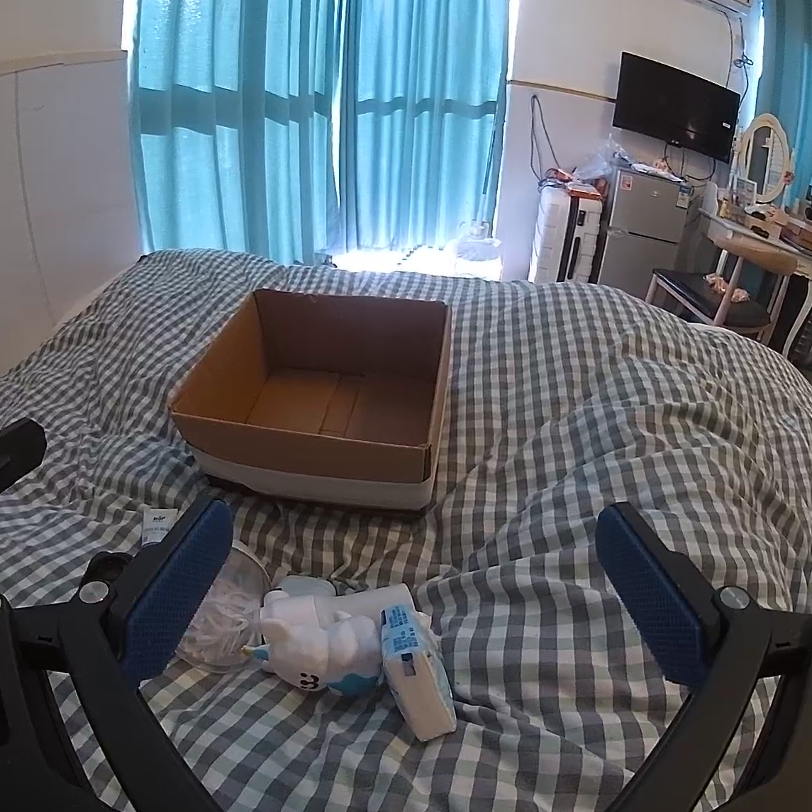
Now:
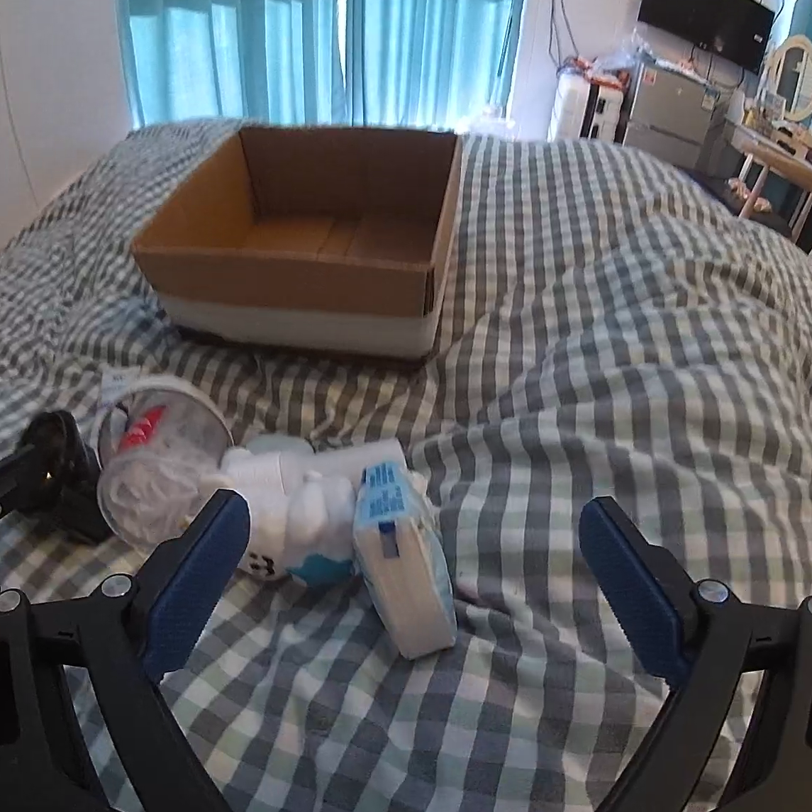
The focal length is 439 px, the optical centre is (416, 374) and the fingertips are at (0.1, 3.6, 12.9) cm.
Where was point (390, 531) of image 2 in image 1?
[409, 659]
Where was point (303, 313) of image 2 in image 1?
[322, 477]
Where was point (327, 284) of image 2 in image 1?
[343, 458]
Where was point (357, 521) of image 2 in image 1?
[386, 654]
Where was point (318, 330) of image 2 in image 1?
[333, 489]
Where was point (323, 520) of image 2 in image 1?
[355, 649]
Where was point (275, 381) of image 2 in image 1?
[298, 529]
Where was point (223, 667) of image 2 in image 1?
[285, 751]
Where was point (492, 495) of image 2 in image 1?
[480, 626]
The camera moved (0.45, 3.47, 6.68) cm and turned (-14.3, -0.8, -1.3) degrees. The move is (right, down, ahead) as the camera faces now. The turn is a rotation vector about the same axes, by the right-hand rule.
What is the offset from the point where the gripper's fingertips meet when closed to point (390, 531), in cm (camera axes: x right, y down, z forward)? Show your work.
In image 1: (409, 659)
Lens distortion: too large to triangulate
Depth ~ 12.1 cm
Right of the camera ~ -0.8 cm
Down from the camera ~ 4.5 cm
Offset = (right, down, depth) - fingertips = (-0.8, 4.5, 12.1) - (0.1, 3.6, 12.9) = (-0.9, 0.9, -0.8) cm
If I closed now, would that point be between the fingertips? yes
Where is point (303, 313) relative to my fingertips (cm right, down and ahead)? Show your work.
In image 1: (322, 477)
Lens distortion: too large to triangulate
Depth ~ 28.3 cm
Right of the camera ~ -7.5 cm
Down from the camera ~ -4.1 cm
Offset = (right, down, depth) - fingertips = (-7.5, -4.1, 28.3) - (0.1, 3.6, 12.9) = (-7.6, -7.7, 15.4) cm
If I closed now, would that point be between the fingertips? no
